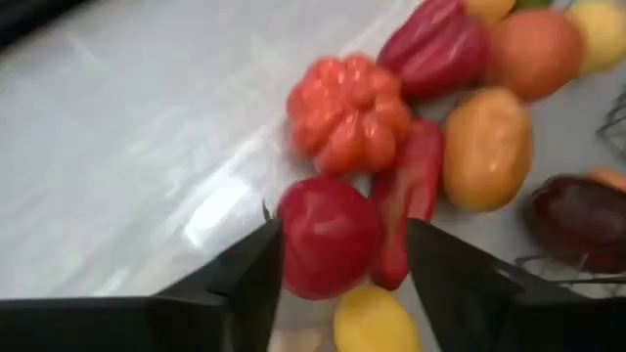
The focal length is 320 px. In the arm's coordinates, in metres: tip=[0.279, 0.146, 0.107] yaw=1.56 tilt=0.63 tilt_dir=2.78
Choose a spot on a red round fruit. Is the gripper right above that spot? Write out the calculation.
Red round fruit: pixel (328, 235)
Where the gripper would land: (311, 241)
Gap right in the picture ≈ 0.008 m
Gap up in the picture ≈ 0.003 m
Picture right, in the arm's axes = (cos(yaw), sin(yaw)) = (cos(1.56), sin(1.56)) = (0.011, 1.000)
Picture up, in the arm's axes = (-sin(yaw), cos(yaw)) = (-1.000, 0.011)
Move = gap right · picture right + gap up · picture up = 0.008 · (0.011, 1.000) + 0.003 · (-1.000, 0.011) = (-0.003, 0.008) m
New position = tip + move = (0.279, 0.146) + (-0.003, 0.008) = (0.276, 0.154) m
Distance to move = √((-0.003)² + 0.008²) = 0.009 m
Lined up (within 0.02 m)? 0.009 < 0.02, so yes
